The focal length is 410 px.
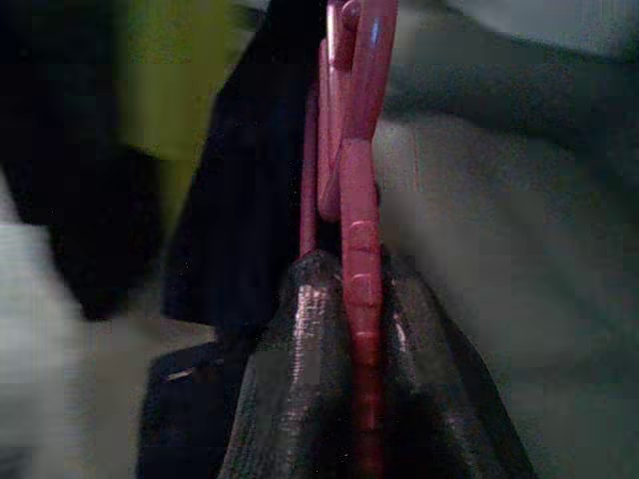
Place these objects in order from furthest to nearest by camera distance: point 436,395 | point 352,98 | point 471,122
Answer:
1. point 471,122
2. point 352,98
3. point 436,395

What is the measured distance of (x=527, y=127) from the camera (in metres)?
0.852

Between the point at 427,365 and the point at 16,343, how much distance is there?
1.013m

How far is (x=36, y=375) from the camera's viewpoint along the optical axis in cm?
78.9

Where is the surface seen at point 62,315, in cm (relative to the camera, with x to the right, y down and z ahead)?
(-55.5, 18.1, 86.9)

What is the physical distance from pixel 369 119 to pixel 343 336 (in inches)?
1.77

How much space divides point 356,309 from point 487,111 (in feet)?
2.826

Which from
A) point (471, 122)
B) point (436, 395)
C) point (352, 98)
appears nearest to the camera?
point (436, 395)

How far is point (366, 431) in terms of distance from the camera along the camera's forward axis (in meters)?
0.063

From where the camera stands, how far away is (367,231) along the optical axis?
0.238 feet

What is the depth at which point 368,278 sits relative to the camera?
6.8 cm

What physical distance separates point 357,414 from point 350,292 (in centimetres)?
1.9

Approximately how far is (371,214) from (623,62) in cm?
110.9

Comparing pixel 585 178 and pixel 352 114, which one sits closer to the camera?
pixel 352 114

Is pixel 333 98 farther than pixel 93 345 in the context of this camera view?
No

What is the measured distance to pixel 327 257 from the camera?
2.90 inches

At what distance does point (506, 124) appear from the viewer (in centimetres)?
83.8

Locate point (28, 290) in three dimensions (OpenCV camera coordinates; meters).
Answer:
(-0.648, 0.130, 0.895)

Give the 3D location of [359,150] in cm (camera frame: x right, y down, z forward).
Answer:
(0.9, -1.7, 8.3)

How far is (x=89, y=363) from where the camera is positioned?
0.810 metres

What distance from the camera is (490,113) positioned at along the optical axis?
81.7cm

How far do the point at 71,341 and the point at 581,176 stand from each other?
1121 mm
